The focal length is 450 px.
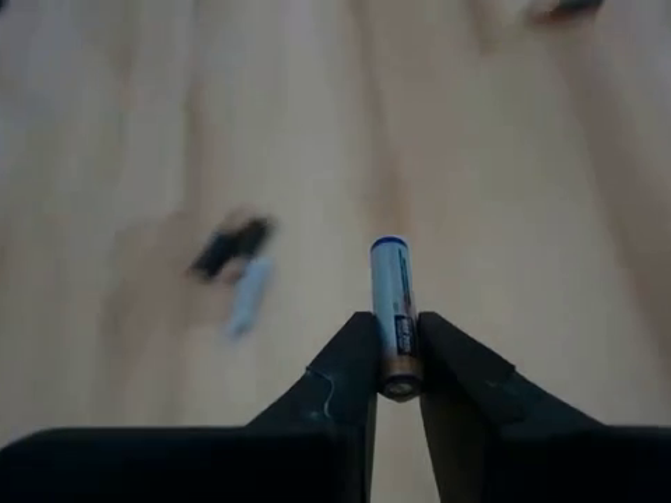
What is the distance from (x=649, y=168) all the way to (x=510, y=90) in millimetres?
93

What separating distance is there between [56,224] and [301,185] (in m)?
0.17

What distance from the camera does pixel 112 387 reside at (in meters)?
0.26

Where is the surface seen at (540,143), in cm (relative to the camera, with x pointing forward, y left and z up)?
(26.8, -12.2, 6.5)

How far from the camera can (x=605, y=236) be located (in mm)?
240

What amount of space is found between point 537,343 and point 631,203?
3.81 inches

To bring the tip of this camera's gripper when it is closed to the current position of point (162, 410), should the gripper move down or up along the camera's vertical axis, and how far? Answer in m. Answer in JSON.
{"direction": "down", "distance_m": 0.067}

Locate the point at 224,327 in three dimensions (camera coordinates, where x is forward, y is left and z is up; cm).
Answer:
(25.9, 6.3, -4.3)

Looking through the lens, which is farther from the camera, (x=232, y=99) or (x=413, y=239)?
(x=232, y=99)

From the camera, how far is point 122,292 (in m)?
0.28

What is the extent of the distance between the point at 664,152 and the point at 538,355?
0.463 feet

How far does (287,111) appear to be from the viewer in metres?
0.31

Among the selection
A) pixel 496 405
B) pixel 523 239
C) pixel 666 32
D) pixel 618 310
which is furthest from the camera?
pixel 666 32

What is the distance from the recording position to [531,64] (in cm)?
29.0

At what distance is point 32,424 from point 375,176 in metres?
0.24

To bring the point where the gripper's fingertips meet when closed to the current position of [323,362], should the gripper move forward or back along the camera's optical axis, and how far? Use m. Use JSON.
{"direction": "back", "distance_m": 0.031}

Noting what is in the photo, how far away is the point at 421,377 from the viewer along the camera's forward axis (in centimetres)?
9.0

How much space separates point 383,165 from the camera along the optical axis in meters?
0.28

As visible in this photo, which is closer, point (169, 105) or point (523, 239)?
point (523, 239)

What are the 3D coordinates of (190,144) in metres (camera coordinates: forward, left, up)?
(0.313, 0.099, 0.073)

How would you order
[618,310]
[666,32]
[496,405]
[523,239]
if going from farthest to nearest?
[666,32] → [523,239] → [618,310] → [496,405]

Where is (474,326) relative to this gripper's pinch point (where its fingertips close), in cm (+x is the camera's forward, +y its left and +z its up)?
(12.6, -5.9, -2.0)

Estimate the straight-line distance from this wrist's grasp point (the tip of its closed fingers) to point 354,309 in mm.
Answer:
142

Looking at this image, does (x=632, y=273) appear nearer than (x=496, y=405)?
No

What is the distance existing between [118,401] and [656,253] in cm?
30.1

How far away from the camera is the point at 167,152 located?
0.31m

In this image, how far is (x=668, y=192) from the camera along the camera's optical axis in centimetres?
24.3
